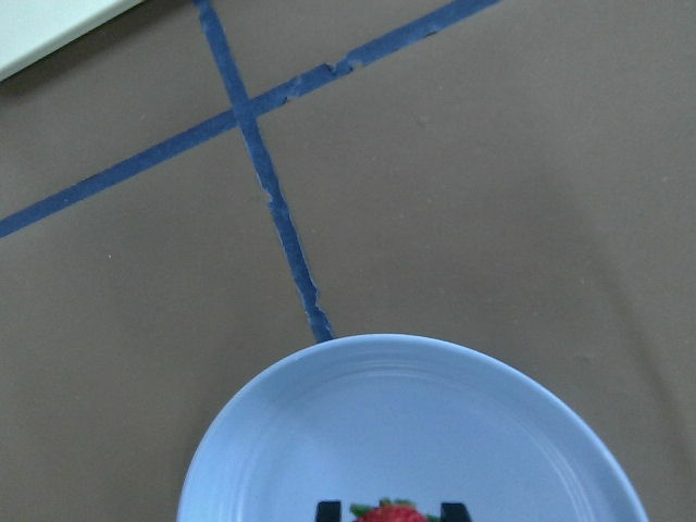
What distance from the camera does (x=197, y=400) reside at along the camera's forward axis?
0.26 m

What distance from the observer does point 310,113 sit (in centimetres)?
24.5

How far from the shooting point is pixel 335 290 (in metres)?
0.24

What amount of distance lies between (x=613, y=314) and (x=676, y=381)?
0.116 ft

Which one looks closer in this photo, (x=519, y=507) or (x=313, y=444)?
(x=519, y=507)

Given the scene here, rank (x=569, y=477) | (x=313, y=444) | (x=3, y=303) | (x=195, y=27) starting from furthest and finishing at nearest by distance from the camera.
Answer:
(x=3, y=303), (x=195, y=27), (x=313, y=444), (x=569, y=477)

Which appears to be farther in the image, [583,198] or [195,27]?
[195,27]

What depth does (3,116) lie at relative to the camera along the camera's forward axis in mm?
287

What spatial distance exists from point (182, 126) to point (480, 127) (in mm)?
150

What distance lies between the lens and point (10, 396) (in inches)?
11.20

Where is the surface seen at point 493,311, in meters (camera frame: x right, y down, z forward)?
(0.064, 0.023, 0.224)

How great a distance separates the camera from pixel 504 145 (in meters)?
0.22

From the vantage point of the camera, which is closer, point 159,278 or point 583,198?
point 583,198

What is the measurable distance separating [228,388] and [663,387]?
19.7 centimetres

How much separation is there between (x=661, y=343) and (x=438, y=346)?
93 millimetres

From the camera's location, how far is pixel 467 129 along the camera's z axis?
0.748 feet

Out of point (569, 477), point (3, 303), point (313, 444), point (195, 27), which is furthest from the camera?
point (3, 303)

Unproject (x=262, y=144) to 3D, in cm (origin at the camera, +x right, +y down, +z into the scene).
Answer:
(-4.3, -5.7, 25.1)

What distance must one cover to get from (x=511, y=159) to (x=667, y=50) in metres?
0.08

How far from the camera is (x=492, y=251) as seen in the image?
0.737ft

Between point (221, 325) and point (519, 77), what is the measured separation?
184 millimetres

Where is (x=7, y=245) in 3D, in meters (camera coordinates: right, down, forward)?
(-0.195, -0.008, 0.286)

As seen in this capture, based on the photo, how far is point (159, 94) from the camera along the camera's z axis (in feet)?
0.86
